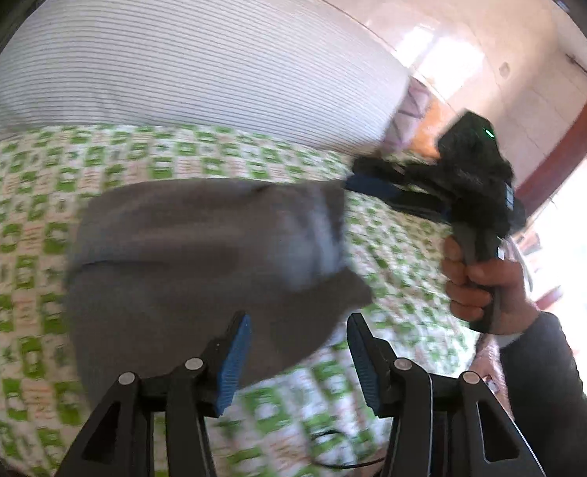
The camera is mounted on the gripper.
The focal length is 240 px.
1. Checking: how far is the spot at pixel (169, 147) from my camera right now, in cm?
31.2 centimetres
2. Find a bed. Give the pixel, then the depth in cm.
(399, 264), 39.5 centimetres
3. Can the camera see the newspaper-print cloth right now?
no
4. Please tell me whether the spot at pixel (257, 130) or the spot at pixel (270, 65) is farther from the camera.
the spot at pixel (257, 130)
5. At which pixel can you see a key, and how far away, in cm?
no key in view
